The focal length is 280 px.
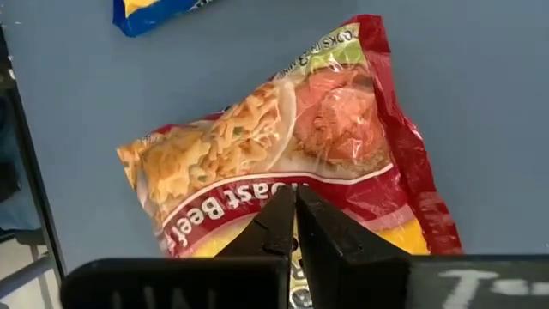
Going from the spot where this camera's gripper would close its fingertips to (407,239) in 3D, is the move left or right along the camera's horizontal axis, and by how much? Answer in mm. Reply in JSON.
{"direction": "right", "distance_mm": 38}

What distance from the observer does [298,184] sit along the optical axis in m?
0.106

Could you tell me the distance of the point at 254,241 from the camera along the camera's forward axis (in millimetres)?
64

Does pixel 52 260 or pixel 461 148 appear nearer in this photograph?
pixel 461 148

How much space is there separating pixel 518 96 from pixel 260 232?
113mm

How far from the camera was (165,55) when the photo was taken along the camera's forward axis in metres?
0.158

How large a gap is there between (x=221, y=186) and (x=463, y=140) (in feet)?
0.334

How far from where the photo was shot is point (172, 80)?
0.159m

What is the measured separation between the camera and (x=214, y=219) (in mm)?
113

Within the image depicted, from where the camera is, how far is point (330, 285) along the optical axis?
0.213 ft

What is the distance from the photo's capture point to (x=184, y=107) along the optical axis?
0.525 feet

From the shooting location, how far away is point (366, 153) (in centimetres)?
9.9

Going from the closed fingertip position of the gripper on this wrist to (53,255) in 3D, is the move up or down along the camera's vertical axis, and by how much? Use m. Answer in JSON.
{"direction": "down", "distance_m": 0.064}

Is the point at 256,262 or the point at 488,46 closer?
the point at 256,262

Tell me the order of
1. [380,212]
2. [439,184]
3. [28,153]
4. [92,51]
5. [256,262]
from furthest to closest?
[28,153] → [92,51] → [439,184] → [380,212] → [256,262]

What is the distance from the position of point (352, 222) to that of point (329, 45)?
6.2cm

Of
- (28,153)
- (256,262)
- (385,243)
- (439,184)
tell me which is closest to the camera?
(256,262)

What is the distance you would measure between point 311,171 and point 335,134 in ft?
0.052

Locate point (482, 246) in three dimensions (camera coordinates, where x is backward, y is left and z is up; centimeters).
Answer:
(-12.0, -9.1, -4.1)

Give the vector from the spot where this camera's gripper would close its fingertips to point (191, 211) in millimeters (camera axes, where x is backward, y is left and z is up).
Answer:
(-5, 44, -6)

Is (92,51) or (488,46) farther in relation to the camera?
(92,51)

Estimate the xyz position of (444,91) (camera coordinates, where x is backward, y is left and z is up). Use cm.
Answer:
(-11.5, -7.1, 2.5)

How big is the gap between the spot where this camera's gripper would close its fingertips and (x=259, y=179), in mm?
18

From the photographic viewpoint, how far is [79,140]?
0.633 ft

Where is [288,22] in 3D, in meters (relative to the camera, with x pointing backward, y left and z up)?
(-0.132, -0.007, 0.061)

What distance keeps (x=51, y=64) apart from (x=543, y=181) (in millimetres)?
281

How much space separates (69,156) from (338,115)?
198mm
